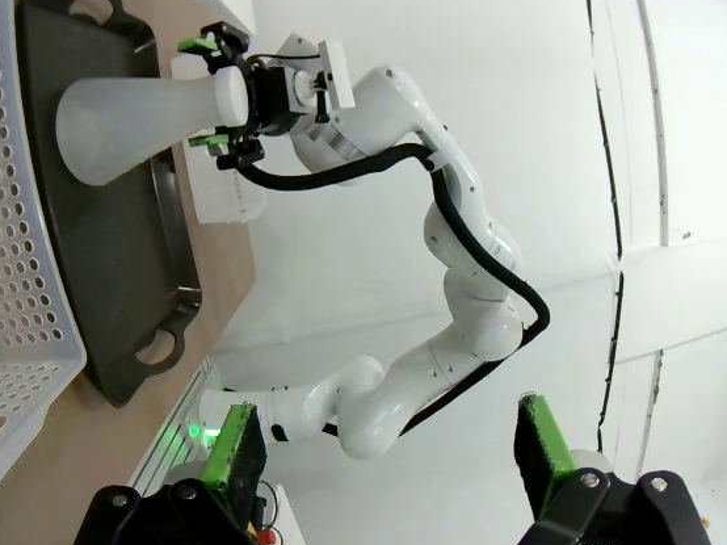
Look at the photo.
* **range delta the spot at pixel <599, 261> minus the spot at pixel <64, 321> (m):** 1.29
* **excess range of the spot at pixel <295, 239> relative to the spot at pixel <543, 61> (m):** 0.31
* **depth reading for the spot at pixel <47, 91> (m):** 0.34
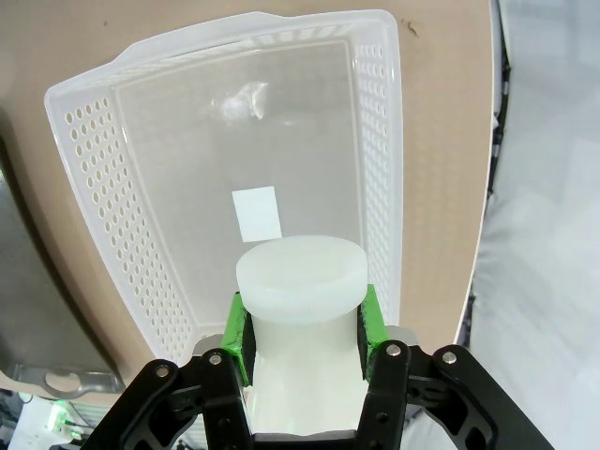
* **range delta the spot at pixel <493, 300> minus the spot at pixel <378, 95> (m):** 1.00
* **depth reading for the spot at pixel <482, 413> (m):** 0.07
